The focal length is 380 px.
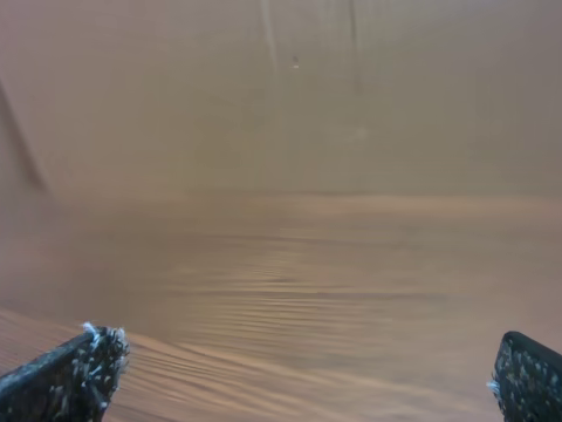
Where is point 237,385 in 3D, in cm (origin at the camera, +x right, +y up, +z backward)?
(-3.6, -14.7, -32.6)

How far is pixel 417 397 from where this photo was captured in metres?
0.280

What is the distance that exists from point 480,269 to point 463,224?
4.17 inches

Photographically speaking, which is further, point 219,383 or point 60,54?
point 60,54

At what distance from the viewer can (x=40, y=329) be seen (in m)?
0.449

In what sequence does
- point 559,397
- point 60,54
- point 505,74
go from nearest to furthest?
point 559,397
point 505,74
point 60,54

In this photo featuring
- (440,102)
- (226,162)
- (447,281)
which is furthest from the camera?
(226,162)

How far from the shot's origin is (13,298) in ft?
1.718

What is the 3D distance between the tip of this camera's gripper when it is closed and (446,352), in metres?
0.270

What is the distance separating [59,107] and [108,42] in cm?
21.9

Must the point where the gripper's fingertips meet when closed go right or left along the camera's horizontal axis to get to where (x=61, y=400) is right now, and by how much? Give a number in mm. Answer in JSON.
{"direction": "left", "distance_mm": 49}

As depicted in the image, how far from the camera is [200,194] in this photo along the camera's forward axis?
77.8 centimetres

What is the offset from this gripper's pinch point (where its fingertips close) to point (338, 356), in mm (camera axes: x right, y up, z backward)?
(43, -94, -237)

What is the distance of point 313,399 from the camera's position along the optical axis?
11.71 inches

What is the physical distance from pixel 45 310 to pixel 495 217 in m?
0.591

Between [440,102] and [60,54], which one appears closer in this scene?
[440,102]

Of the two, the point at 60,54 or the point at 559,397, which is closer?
the point at 559,397

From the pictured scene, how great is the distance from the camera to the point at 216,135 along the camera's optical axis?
720 millimetres

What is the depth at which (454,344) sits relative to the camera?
31.8cm

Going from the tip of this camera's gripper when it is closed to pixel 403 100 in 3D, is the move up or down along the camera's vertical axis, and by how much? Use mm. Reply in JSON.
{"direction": "up", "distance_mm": 201}

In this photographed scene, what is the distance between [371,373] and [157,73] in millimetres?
637

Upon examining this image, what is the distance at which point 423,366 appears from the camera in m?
0.304

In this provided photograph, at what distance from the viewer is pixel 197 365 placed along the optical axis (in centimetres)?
35.4

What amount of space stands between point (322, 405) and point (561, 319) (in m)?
0.227

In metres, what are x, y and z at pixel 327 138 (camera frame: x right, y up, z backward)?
(0.079, 0.121, -0.632)

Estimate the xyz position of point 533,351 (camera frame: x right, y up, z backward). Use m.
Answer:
(0.054, -0.030, -0.076)

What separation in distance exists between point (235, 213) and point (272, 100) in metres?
0.202
